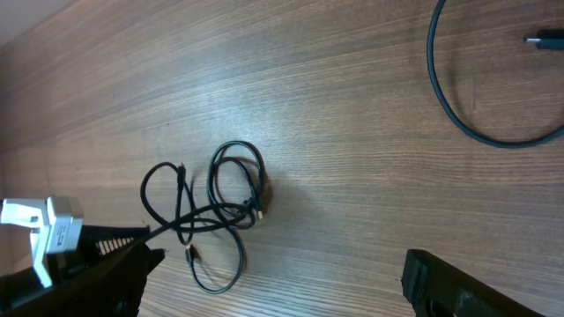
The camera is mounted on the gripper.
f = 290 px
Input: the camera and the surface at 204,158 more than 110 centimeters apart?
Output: No
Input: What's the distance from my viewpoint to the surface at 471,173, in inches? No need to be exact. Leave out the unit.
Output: 11
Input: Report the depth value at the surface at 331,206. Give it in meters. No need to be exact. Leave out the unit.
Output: 0.34
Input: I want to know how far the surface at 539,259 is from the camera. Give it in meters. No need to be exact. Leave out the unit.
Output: 0.25
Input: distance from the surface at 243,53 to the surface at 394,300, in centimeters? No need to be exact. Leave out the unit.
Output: 36
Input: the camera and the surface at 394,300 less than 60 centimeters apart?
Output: Yes
